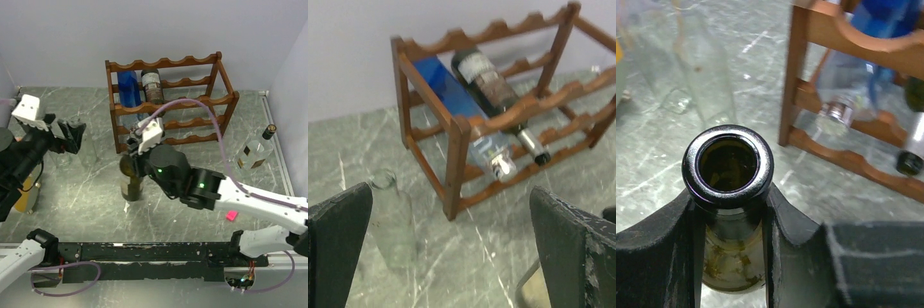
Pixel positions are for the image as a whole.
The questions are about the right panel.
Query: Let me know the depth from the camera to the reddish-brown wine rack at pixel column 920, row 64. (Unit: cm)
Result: around 24.9 cm
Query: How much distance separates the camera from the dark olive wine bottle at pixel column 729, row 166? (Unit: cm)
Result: around 11.0 cm
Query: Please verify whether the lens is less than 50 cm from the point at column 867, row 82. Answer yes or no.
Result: yes
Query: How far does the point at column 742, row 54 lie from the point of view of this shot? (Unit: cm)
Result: around 57.5 cm
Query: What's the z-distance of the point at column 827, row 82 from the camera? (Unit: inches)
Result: around 12.5 in
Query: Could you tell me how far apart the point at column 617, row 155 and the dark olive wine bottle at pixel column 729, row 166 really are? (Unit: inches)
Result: around 17.2 in
